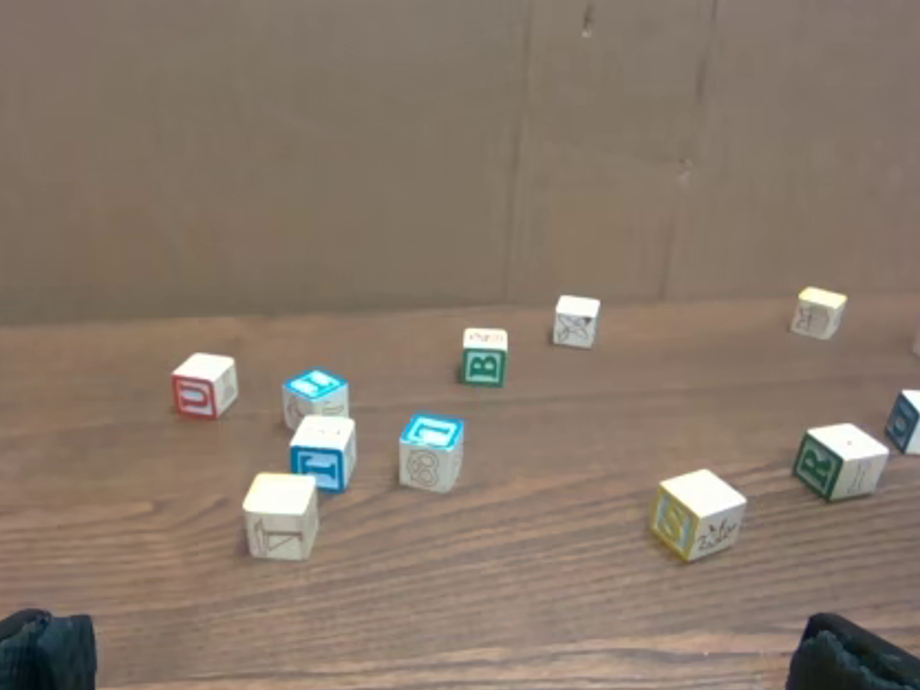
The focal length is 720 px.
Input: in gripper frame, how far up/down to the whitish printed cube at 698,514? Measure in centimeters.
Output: 13 cm down
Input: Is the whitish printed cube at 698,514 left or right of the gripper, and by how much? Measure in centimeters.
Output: 14 cm right
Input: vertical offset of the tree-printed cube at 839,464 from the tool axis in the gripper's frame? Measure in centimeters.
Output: 13 cm down
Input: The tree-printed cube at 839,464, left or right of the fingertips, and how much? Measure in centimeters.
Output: 23 cm right
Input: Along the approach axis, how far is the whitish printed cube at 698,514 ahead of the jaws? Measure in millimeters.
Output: Approx. 210 mm
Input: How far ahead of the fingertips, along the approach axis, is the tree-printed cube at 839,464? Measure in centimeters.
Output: Approx. 26 cm
